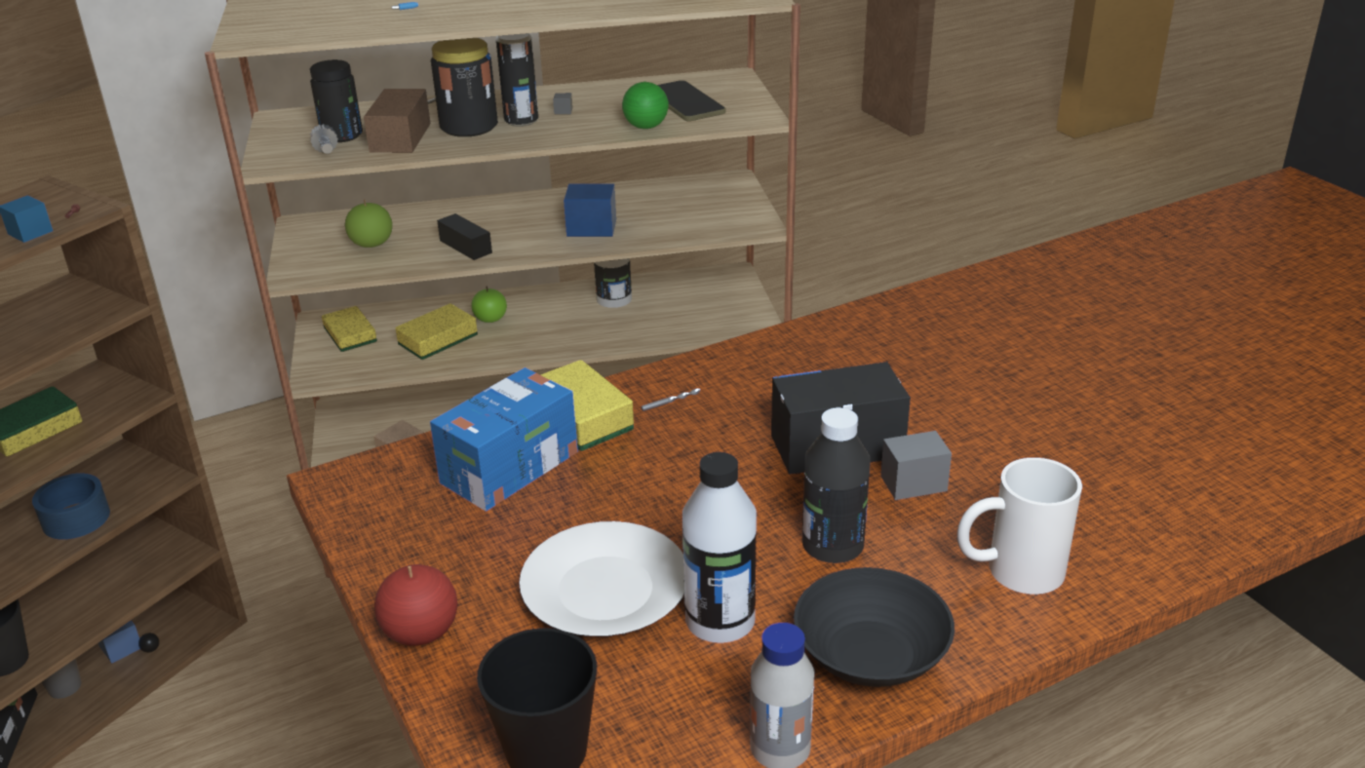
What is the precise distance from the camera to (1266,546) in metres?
1.143

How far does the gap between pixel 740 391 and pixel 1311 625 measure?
46.90 inches

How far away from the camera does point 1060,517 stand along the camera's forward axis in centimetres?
105.4

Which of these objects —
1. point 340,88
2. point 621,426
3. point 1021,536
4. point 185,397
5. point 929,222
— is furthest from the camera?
point 929,222

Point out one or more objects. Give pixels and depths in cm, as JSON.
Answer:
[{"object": "mug", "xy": [1028, 525], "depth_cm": 106.2}, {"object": "block", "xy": [916, 465], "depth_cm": 119.2}]

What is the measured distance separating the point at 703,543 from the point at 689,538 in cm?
1.4

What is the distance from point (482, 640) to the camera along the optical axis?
3.499ft

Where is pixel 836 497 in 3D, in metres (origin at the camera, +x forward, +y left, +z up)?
(1.097, -0.131, -0.097)

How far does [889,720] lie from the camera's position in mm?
985

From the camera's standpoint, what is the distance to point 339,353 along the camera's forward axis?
6.931 feet

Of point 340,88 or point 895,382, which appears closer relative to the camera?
point 895,382

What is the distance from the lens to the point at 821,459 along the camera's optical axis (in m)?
1.090

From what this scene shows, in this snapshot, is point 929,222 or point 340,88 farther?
point 929,222

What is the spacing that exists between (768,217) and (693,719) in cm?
122.2

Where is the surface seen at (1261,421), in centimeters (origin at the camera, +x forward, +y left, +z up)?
(130.2, -58.6, -3.8)

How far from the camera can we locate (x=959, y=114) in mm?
3911

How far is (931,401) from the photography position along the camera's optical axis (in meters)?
1.346

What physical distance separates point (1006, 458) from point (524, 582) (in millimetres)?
490
